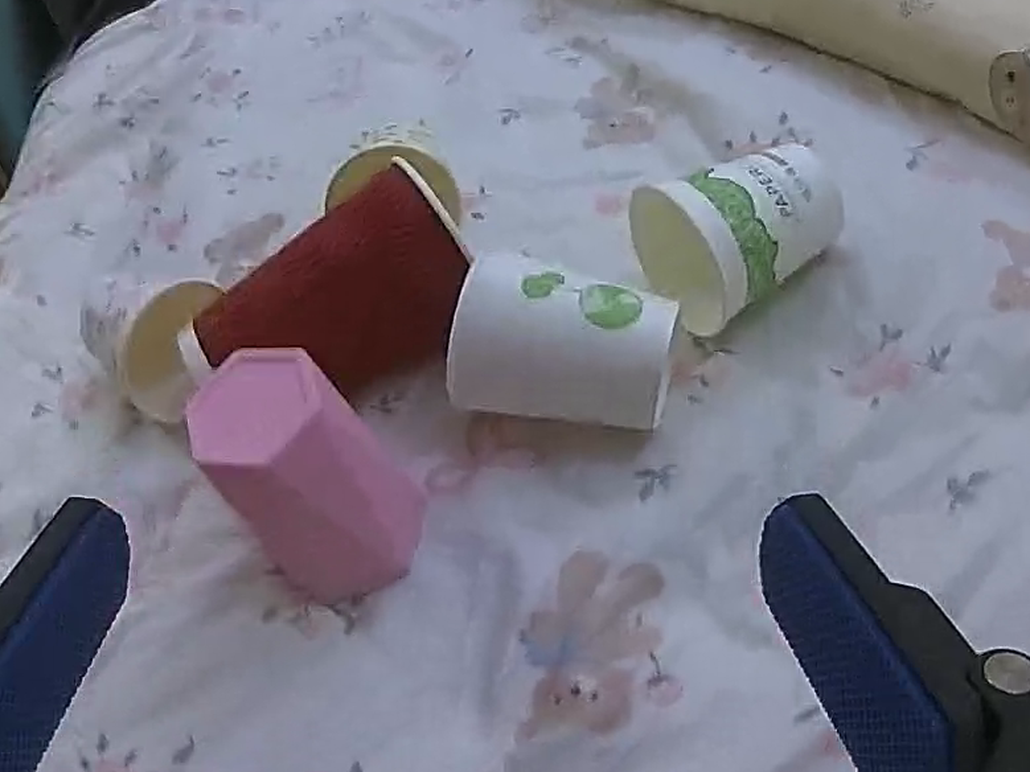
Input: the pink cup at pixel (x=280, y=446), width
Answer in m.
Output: 0.053 m.
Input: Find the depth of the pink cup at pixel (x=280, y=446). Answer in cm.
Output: 25.0 cm.
